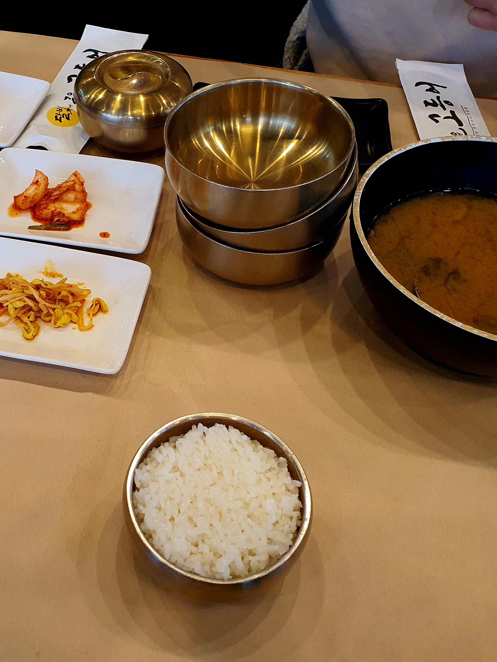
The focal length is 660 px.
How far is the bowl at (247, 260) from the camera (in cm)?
56.8
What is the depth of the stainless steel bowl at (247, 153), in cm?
51.5
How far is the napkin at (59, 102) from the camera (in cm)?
71.3
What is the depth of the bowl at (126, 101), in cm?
65.8
